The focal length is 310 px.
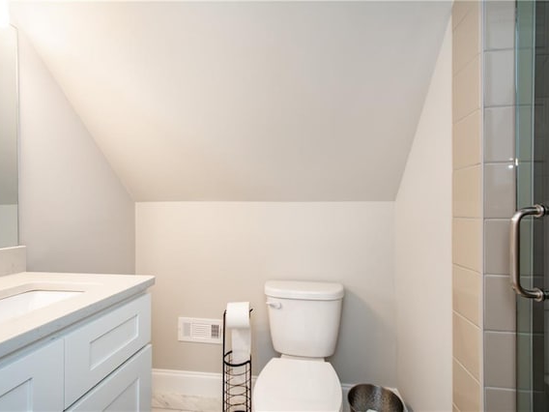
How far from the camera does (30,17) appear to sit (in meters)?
1.25

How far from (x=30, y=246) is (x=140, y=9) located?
103 cm

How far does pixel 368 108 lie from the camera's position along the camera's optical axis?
1346 mm

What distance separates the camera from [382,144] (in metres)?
1.47

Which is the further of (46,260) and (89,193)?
(89,193)

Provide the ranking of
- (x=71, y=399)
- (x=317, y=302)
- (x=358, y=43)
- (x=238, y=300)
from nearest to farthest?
(x=71, y=399), (x=358, y=43), (x=317, y=302), (x=238, y=300)

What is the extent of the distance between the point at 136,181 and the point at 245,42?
1073 millimetres

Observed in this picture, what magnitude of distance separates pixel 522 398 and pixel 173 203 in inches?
71.4

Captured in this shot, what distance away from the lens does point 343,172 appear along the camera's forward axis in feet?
5.30

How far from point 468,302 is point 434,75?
854 mm

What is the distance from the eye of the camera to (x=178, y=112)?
57.9 inches

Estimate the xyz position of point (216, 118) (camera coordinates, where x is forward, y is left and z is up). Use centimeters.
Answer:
(147, 28, 42)

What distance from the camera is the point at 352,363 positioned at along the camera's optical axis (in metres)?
1.75

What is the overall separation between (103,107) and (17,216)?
614 millimetres

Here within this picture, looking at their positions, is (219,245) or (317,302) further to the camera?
(219,245)

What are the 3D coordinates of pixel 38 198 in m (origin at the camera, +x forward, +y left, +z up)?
(1.31, 0.99, 0.03)

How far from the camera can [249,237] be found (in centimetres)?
186

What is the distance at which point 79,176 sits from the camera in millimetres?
1530

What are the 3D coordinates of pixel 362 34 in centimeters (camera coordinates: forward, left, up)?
(114, -33, 64)

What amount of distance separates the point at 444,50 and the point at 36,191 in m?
1.70

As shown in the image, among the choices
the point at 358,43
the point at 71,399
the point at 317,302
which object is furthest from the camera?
the point at 317,302

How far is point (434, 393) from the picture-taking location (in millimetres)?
1187

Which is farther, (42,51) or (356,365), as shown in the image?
(356,365)
